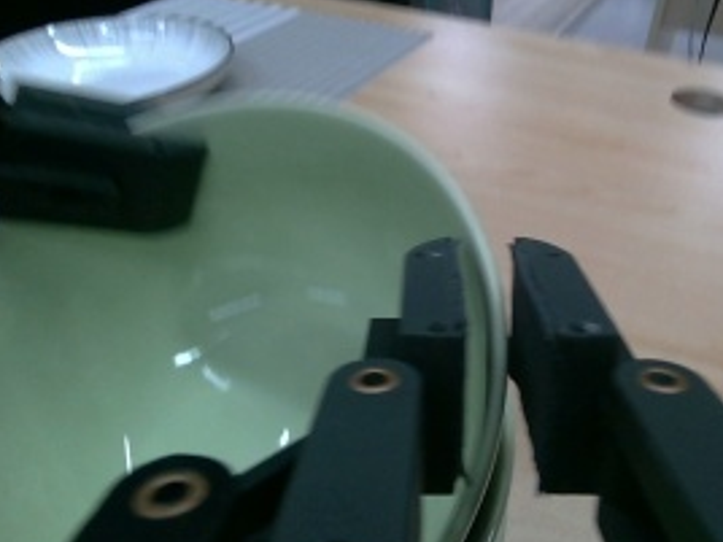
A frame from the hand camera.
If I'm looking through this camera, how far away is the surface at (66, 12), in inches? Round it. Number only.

45

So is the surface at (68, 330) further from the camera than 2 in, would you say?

yes

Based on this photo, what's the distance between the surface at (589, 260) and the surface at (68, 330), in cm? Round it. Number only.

23

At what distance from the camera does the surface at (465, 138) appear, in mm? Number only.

389

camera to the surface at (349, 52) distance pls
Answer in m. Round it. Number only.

0.51

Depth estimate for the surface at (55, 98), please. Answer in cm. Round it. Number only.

13

